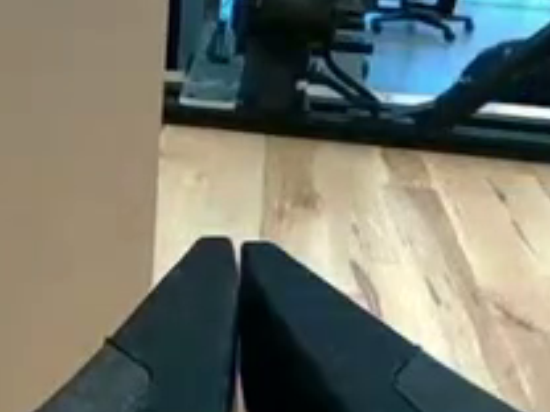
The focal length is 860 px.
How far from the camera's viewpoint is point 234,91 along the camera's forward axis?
74.9cm

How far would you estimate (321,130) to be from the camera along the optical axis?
2.365 feet

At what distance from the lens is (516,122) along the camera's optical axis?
0.748 metres

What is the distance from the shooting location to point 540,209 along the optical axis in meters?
0.630

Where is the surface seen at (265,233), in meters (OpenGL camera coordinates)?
(-0.008, -0.017, -0.547)

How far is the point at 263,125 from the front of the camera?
72.0cm

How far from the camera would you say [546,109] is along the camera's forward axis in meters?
0.767

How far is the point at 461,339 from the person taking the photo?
0.460m

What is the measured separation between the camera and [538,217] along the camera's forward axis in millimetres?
619

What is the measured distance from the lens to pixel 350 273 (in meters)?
0.512

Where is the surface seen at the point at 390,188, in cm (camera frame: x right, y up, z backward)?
(8.0, 1.4, -63.6)

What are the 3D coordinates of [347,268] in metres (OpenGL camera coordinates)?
(0.041, -0.035, -0.518)

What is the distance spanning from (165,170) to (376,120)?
7.77 inches
